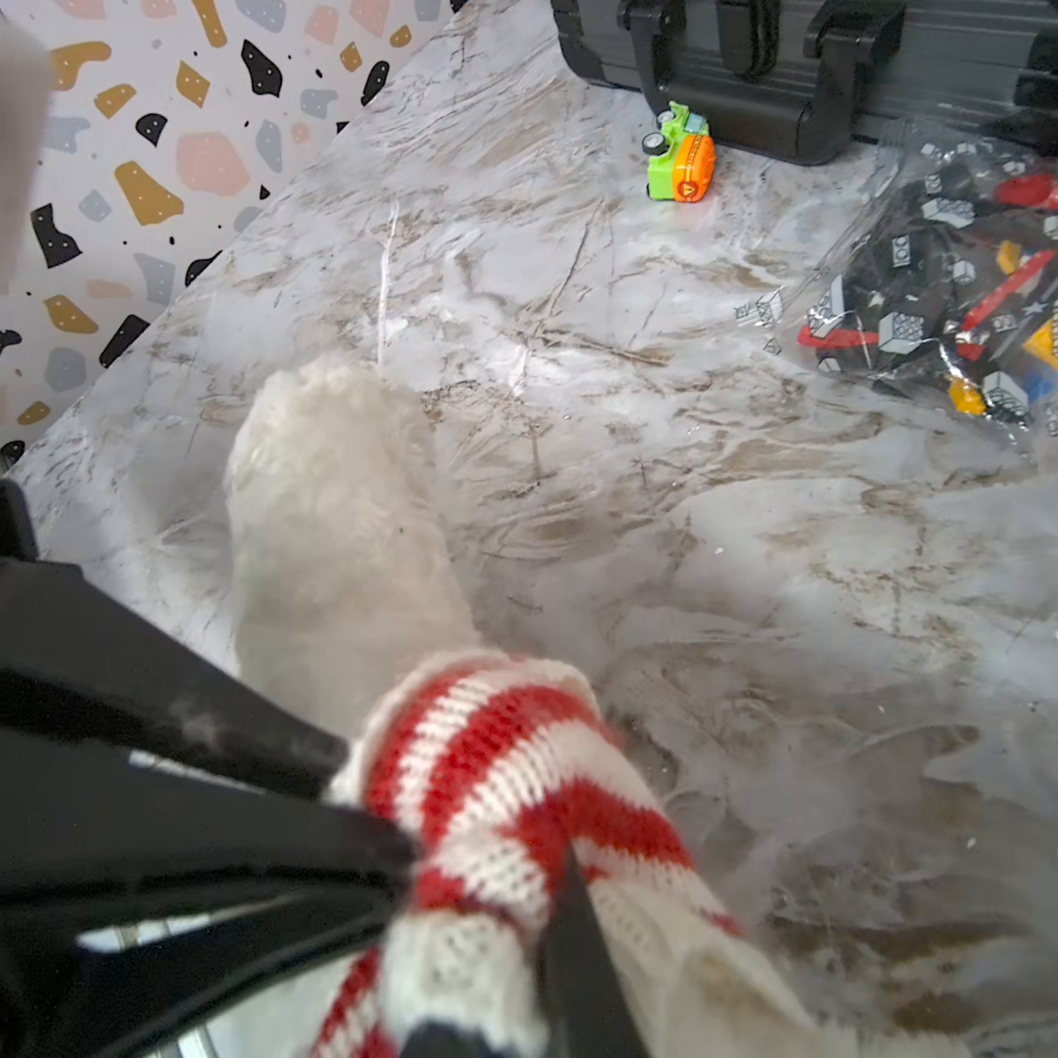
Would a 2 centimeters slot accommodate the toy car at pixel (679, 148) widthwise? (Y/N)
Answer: N
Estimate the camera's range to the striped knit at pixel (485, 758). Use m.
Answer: 0.087 meters
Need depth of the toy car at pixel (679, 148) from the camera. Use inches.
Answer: 13.0 inches
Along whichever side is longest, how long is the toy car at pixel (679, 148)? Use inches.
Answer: 2.2 inches
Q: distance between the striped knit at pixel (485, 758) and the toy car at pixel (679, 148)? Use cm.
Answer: 34.4 centimeters
